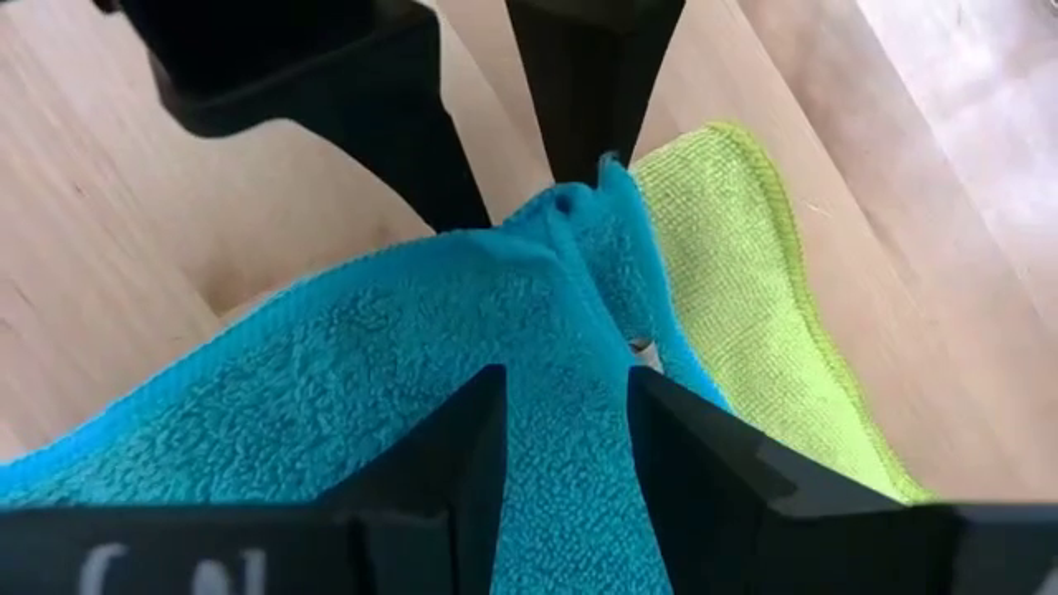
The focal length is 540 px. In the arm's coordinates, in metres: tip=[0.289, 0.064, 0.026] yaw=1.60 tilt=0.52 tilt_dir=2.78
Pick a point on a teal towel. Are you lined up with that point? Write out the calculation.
Teal towel: at (562, 354)
Where the gripper would land: (557, 386)
Error right in the image ~ 0.000 m
Error up in the image ~ 0.007 m
Image right, in the arm's axes = (cos(yaw), sin(yaw)) = (cos(1.60), sin(1.60)) = (-0.029, 1.000)
Image up, in the arm's axes = (-sin(yaw), cos(yaw)) = (-1.000, -0.029)
Move = error right * image right + error up * image up = 0.000 * (-0.029, 1.000) + 0.007 * (-1.000, -0.029) = (-0.007, 0.000) m
New position = tip + move = (0.289, 0.064) + (-0.007, 0.000) = (0.282, 0.064) m
Length of the move = sqrt((-0.007)**2 + 0.000**2) = 0.007 m
Lined up (within 0.02 m)? 0.007 < 0.02, so yes
